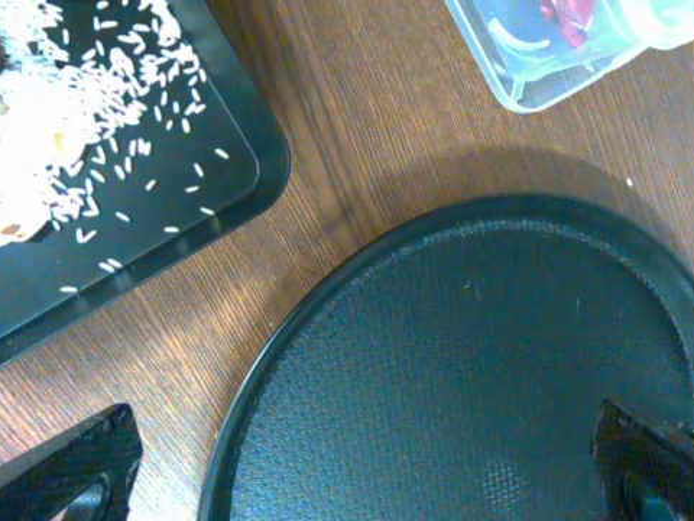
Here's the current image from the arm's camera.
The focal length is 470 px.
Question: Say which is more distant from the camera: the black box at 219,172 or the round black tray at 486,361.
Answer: round black tray

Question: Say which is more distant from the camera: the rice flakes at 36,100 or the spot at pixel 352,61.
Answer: spot at pixel 352,61

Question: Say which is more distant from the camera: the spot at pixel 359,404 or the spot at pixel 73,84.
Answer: spot at pixel 359,404

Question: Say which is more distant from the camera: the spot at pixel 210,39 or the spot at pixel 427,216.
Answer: spot at pixel 427,216

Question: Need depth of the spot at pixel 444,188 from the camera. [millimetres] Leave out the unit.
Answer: 267

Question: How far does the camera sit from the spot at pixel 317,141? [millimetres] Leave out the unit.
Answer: 245

